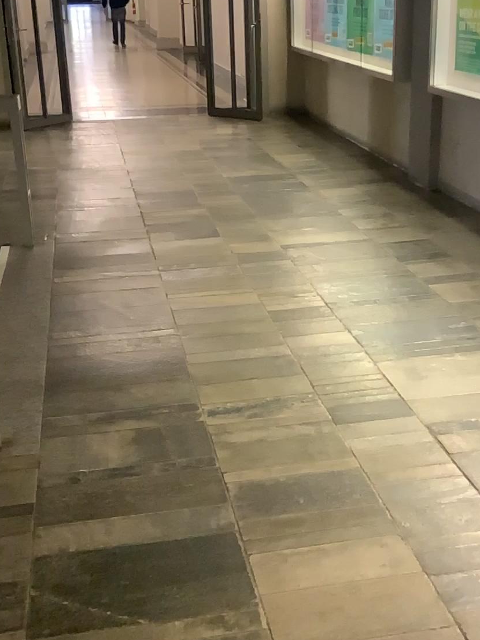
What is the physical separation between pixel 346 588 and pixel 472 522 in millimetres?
483

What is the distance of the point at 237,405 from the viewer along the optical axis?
11.4 ft

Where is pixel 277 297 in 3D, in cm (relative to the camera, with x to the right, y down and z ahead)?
(19, -11, 459)

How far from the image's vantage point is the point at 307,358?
153 inches

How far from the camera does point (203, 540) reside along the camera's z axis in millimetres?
2657

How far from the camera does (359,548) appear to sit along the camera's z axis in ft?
8.46

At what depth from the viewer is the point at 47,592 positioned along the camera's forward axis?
8.01 ft

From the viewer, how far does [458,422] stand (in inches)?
129

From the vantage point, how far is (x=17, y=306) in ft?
15.2

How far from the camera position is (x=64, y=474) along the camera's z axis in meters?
3.03

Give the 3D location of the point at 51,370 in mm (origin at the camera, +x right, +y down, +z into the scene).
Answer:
(-777, 210, 3841)

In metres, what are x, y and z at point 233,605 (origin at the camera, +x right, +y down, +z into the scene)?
(-0.02, 0.73, 2.37)

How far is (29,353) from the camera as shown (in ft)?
13.2
